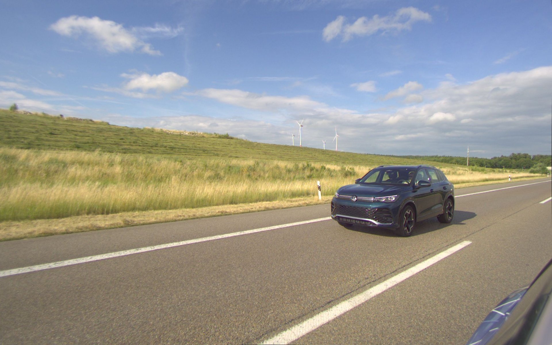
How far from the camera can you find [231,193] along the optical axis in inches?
568

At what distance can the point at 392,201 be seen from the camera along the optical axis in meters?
6.25

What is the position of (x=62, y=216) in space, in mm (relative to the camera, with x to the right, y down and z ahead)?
(-7052, 1512, 9601)

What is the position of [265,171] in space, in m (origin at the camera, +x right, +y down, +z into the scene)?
(-0.77, 0.22, 33.58)

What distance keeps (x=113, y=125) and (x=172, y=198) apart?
2650 inches

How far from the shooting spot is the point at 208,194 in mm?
13995

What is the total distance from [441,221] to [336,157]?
2594 inches

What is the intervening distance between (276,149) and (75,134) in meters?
40.7

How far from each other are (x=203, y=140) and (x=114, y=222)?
192 feet

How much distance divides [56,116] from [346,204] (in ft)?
249

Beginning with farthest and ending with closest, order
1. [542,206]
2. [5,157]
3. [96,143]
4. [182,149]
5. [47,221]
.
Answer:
[182,149] > [96,143] > [5,157] > [542,206] > [47,221]

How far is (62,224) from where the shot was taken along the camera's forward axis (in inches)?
327

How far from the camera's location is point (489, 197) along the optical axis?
51.5 feet

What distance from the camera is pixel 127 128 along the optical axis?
2548 inches

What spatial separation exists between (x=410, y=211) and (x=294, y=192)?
34.5 ft

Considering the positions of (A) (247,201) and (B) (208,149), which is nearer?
(A) (247,201)

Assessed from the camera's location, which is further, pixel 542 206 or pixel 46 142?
pixel 46 142

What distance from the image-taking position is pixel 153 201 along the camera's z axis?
12.1 metres

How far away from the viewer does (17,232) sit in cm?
681

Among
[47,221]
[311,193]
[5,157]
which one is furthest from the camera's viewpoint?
[5,157]

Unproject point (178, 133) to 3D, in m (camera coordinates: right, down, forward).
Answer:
(-25.19, -9.23, 76.83)

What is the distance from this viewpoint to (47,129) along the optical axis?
42835 mm

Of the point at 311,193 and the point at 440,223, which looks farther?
the point at 311,193
